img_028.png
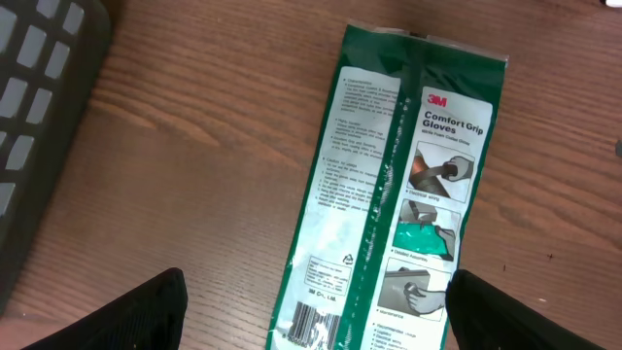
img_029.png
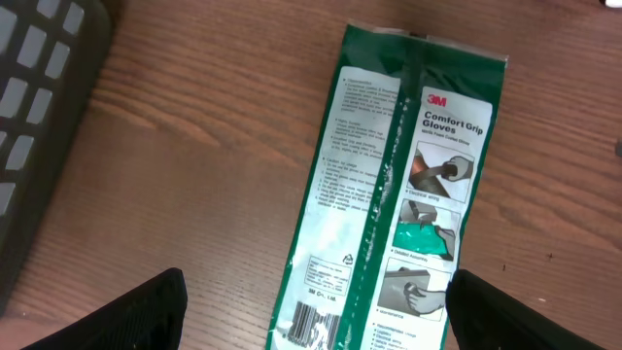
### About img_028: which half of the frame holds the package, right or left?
right

